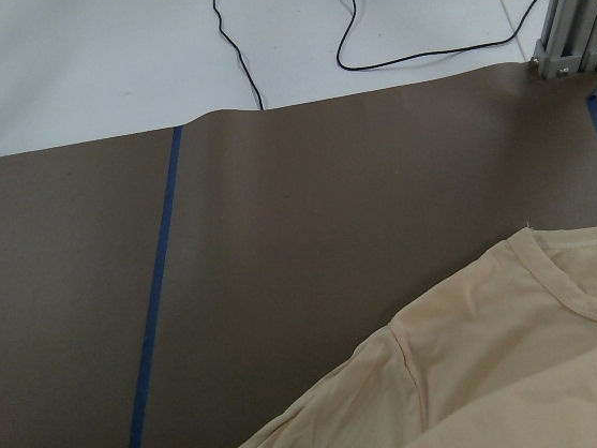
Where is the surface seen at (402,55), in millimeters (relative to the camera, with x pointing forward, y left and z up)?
(683, -142, 231)

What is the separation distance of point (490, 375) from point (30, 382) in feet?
1.202

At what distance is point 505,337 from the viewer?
1.156ft

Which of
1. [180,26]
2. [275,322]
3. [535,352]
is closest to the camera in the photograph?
[535,352]

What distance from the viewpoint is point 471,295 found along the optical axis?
1.226 feet

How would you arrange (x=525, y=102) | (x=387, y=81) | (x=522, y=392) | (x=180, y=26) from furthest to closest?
1. (x=180, y=26)
2. (x=387, y=81)
3. (x=525, y=102)
4. (x=522, y=392)

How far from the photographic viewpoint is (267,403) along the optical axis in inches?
14.25

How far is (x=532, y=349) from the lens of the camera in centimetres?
34.5

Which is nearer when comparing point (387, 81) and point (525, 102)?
point (525, 102)

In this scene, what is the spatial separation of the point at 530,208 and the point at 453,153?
0.082 metres

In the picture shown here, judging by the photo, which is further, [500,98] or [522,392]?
[500,98]

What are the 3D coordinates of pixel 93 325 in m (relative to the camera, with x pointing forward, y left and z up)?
(0.430, 0.179, -0.089)

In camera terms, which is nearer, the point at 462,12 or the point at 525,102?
the point at 525,102

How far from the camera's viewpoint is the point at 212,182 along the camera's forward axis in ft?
1.604

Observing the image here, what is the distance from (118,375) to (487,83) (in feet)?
1.398

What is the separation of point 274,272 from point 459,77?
0.879 feet

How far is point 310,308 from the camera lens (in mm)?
396

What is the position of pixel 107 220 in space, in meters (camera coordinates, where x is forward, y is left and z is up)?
(0.492, 0.190, 0.004)

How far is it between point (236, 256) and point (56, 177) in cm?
24.9

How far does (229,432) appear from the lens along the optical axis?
35.7 cm

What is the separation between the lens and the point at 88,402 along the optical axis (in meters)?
0.392

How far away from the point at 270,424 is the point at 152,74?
1.975ft

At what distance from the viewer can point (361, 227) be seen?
42.6 cm
